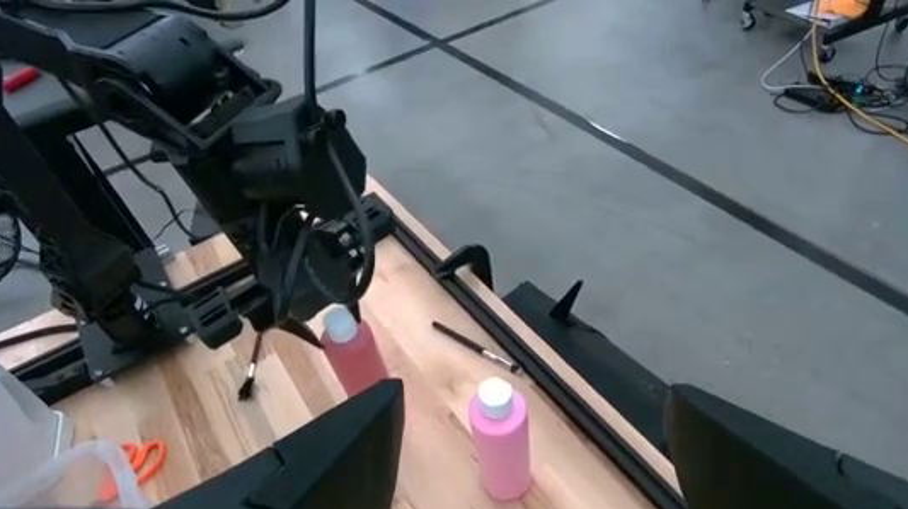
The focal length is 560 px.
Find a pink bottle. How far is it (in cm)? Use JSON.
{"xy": [496, 407], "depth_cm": 44.0}
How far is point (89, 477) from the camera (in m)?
0.592
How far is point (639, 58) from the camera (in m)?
3.014
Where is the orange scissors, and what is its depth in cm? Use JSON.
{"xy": [145, 453], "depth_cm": 61.7}
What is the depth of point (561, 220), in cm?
218.2
